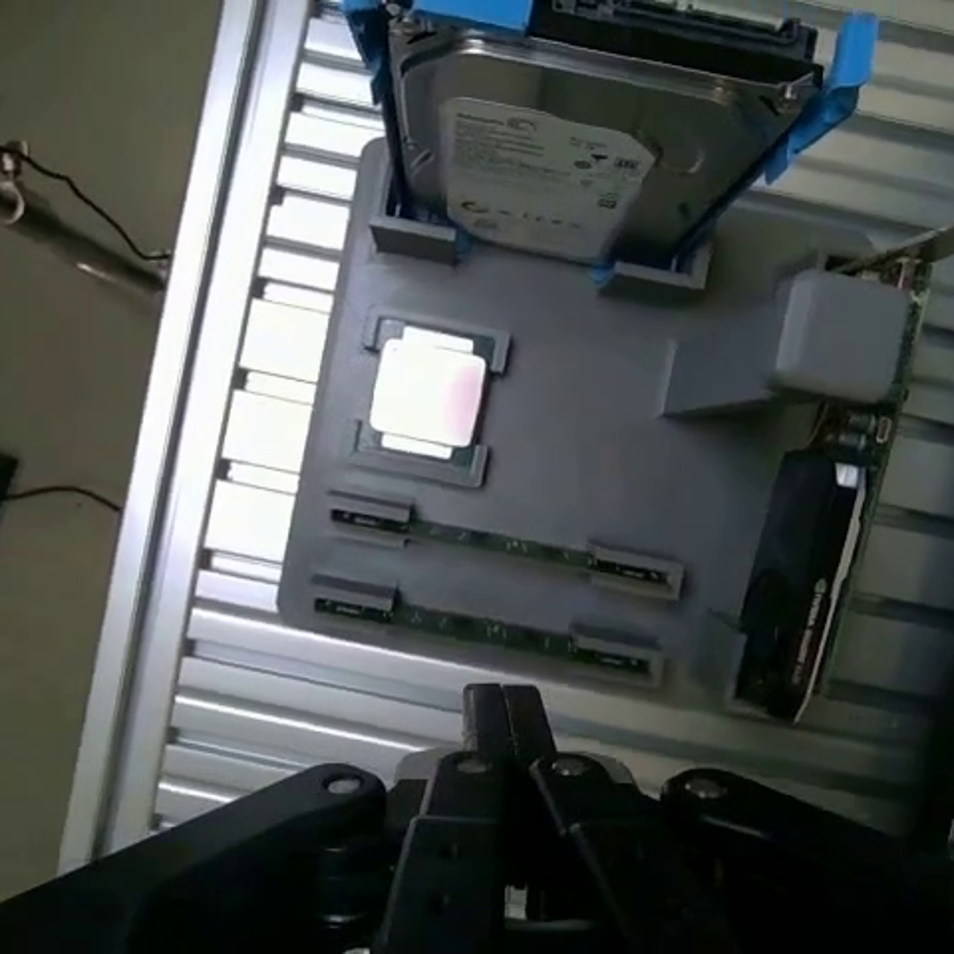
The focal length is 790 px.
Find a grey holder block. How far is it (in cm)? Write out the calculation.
Pixel: (827, 338)
Endpoints: (781, 282), (789, 395)
Apparent span = √((789 - 781)² + (395 - 282)²) = 113 px
Real span ≈ 2.9 cm
Distance = focal length · real span / apparent span = 790 · 2.9 / 113 = 20.3 cm
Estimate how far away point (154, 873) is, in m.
0.083
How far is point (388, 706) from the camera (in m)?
0.341
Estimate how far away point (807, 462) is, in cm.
27.2
